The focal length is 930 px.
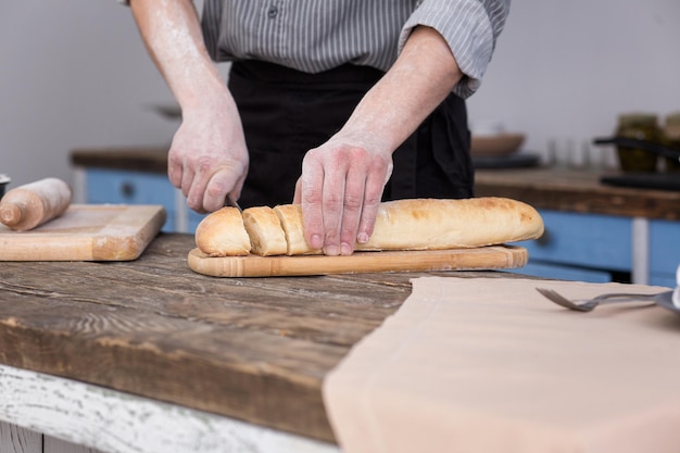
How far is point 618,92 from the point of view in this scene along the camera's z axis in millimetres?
2875

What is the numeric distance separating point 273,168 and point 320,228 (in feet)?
1.66

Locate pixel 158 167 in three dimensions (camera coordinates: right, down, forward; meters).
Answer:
(-0.62, -0.20, 3.17)

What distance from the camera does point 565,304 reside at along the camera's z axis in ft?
3.09

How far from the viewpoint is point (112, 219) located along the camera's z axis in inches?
60.6

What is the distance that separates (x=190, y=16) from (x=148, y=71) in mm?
2498

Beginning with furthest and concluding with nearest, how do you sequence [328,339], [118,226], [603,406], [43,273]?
1. [118,226]
2. [43,273]
3. [328,339]
4. [603,406]

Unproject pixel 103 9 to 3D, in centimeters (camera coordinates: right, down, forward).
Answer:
(-98, -91, 388)

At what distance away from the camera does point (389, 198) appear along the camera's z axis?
5.21 feet

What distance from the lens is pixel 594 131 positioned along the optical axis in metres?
2.94

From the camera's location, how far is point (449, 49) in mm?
1353

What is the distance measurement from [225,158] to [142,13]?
380 millimetres

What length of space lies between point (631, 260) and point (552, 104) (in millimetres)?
954

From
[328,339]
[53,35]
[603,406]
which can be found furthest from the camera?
[53,35]

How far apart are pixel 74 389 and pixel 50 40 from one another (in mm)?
3096

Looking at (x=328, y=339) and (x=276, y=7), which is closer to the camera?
(x=328, y=339)

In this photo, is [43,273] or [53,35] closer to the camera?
[43,273]

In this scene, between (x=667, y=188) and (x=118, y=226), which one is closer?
(x=118, y=226)

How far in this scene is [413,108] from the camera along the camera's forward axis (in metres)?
1.30

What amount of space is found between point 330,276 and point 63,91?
2880 mm

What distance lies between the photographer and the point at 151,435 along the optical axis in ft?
2.70

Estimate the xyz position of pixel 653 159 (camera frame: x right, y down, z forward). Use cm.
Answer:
(85, -18, 252)

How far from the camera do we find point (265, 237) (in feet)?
3.97
